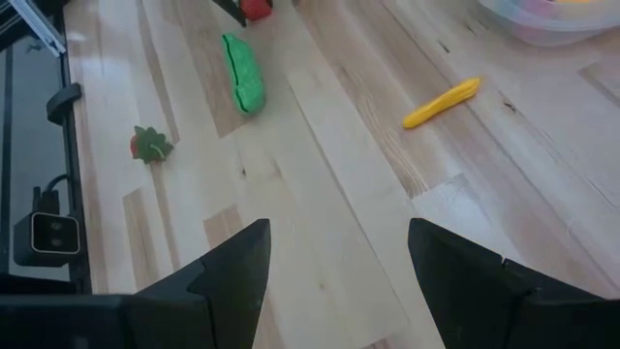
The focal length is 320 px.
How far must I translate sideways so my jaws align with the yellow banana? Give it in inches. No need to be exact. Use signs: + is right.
4

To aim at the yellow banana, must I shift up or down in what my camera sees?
up

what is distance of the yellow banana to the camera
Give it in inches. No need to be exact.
10

